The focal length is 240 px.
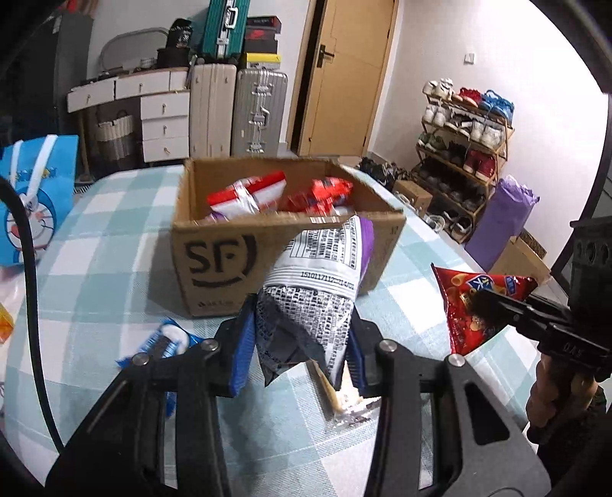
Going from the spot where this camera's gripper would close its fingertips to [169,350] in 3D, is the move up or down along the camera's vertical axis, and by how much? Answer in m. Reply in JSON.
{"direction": "down", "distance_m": 0.060}

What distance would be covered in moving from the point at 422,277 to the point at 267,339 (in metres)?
0.31

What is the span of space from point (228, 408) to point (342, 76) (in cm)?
292.2

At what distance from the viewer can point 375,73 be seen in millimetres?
2277

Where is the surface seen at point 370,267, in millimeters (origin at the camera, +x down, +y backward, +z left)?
(30, -251, -80)

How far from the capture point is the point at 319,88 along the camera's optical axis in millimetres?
2206

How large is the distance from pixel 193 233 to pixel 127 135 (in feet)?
6.68

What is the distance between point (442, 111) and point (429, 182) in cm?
61.7

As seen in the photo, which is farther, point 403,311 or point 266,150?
point 266,150

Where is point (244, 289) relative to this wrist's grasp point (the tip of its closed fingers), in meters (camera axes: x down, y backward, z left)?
(0.012, -0.083, 0.051)

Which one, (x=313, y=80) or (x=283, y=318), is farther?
(x=313, y=80)

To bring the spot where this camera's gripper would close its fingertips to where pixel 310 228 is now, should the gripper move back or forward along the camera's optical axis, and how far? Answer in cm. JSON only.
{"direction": "forward", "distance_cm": 6.1}

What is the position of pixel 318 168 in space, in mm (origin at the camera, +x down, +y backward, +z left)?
(-110, -347, -29)

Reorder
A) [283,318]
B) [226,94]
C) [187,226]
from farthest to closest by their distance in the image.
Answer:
[226,94] → [187,226] → [283,318]

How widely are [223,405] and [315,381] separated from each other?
90 mm

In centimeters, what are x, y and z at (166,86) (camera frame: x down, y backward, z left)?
(-115.7, -128.5, 99.4)

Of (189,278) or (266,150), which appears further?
(266,150)

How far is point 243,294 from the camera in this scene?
0.714 ft

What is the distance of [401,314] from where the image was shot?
0.27 metres

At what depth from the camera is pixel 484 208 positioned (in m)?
1.33

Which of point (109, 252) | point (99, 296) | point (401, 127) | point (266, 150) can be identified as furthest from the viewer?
point (401, 127)

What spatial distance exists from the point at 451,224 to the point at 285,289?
189.2cm

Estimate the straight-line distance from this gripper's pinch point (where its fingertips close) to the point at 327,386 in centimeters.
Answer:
11.4

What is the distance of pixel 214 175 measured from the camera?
1.005 ft

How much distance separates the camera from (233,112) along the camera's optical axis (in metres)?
1.64

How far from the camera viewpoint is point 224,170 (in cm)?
30.8

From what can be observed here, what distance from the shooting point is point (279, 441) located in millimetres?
144
